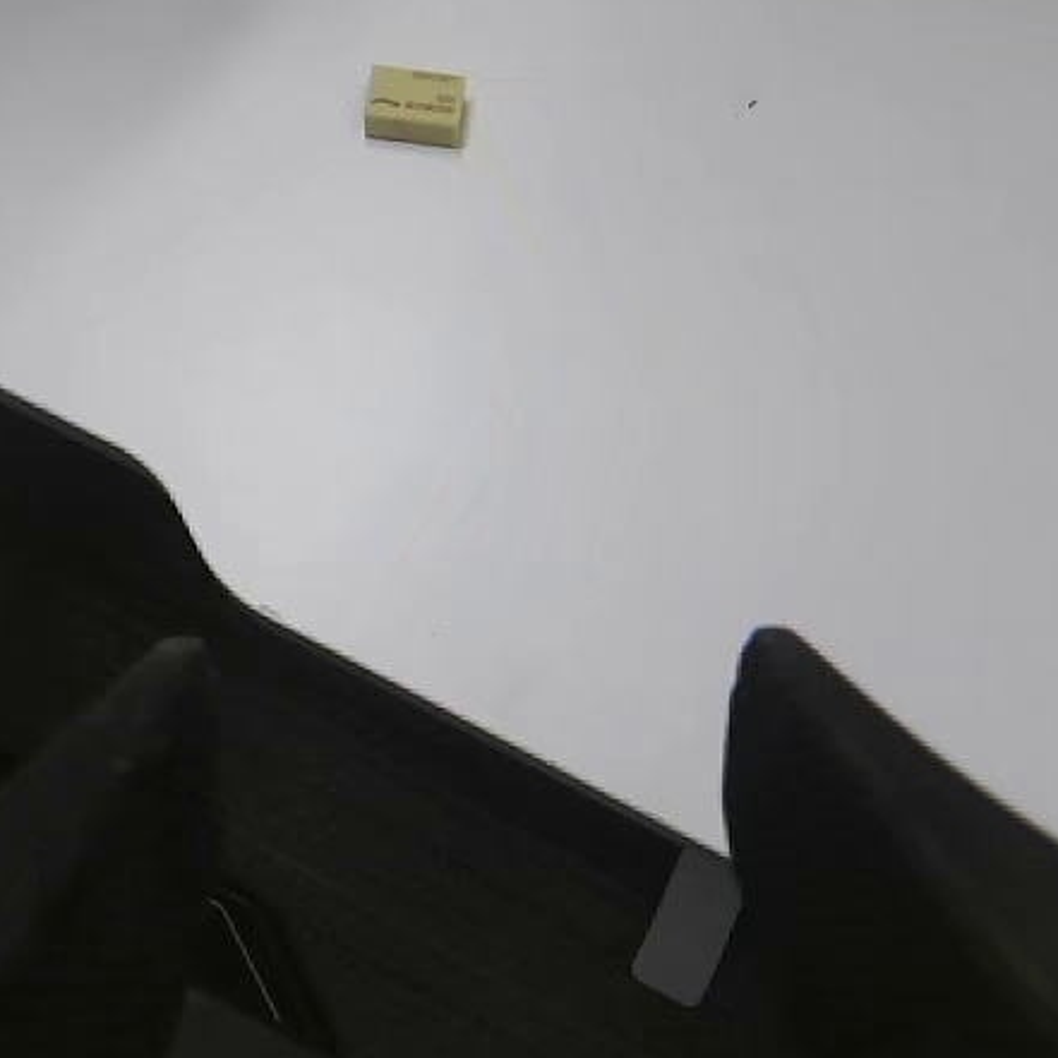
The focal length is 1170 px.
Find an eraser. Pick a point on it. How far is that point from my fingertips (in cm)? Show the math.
Where the fingertips would meet: pixel (483, 725), depth ≈ 12.1 cm
Eraser: pixel (411, 104), depth ≈ 38.1 cm
Ahead = object depth - fingertip depth = 38.1 - 12.1 = 26.0 cm
Right of the fingertips ≈ -2.6 cm
Down from the fingertips ≈ -14.6 cm
Straight-line distance = √(ahead² + right² + down²) = √(26.0² + (-2.6)² + (-14.6)²) = 29.9 cm
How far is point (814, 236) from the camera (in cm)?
38.3
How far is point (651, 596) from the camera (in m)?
0.333
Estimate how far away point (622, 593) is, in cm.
33.3
